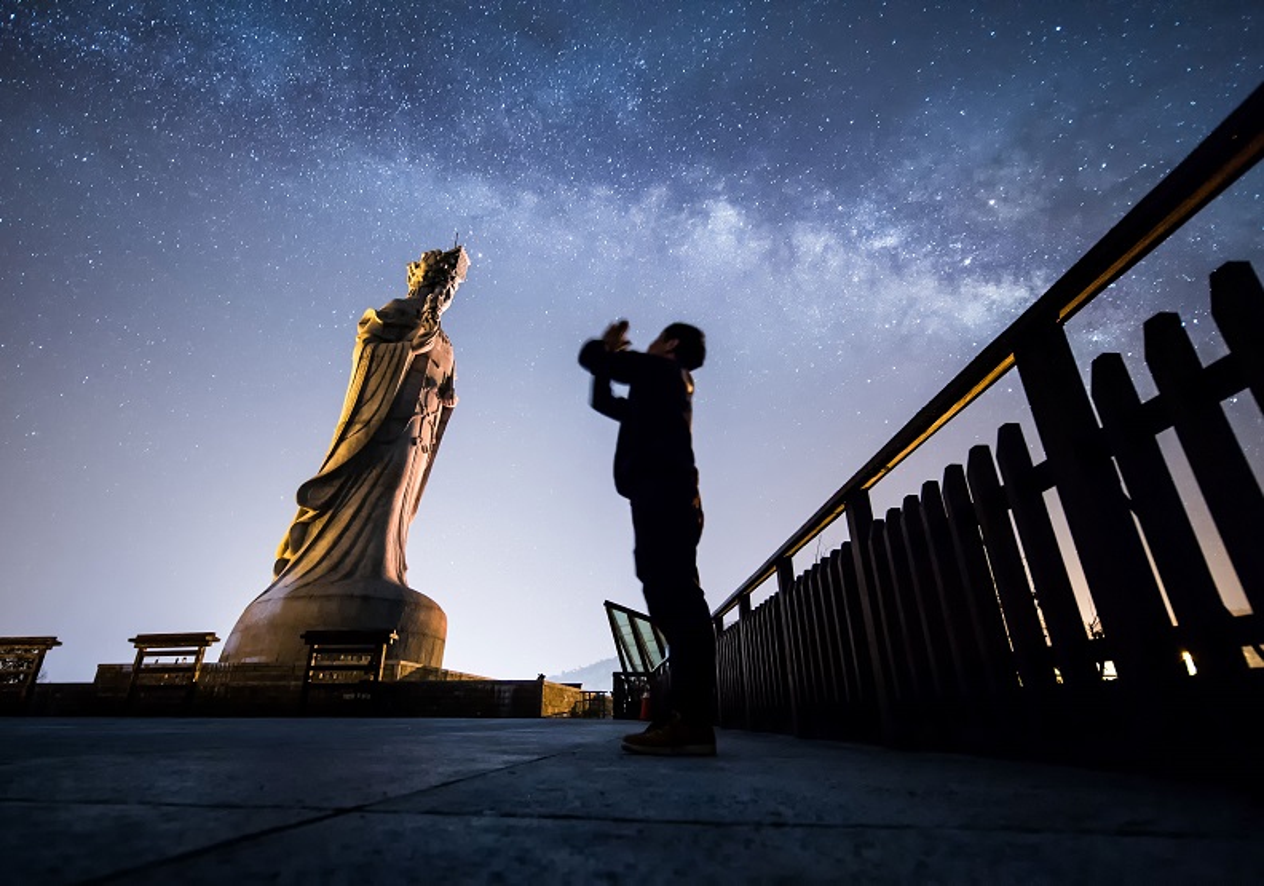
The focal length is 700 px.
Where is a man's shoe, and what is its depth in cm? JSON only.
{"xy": [672, 739], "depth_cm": 235.1}
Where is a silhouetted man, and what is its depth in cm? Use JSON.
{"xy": [663, 514], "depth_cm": 263.6}
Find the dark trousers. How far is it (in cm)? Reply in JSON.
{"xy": [677, 596], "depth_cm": 258.5}
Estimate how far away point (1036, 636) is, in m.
2.131
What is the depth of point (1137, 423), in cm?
177.8
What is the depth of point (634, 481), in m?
2.716
